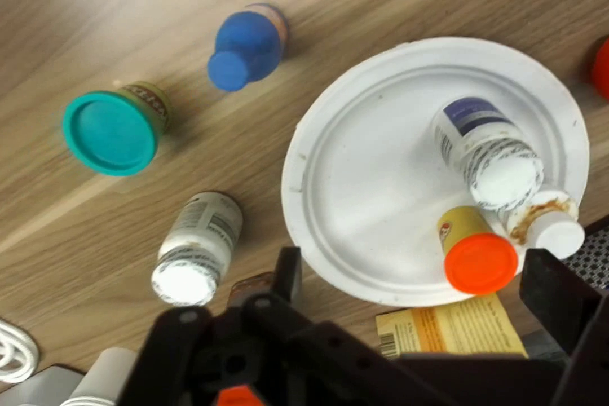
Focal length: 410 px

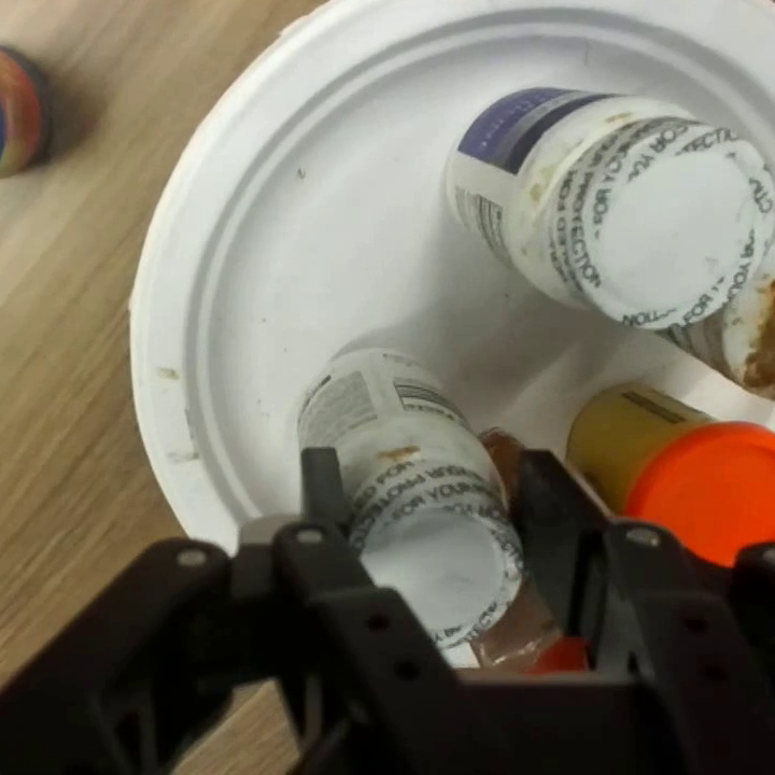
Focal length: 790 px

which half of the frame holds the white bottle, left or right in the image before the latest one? Left
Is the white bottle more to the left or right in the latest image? Right
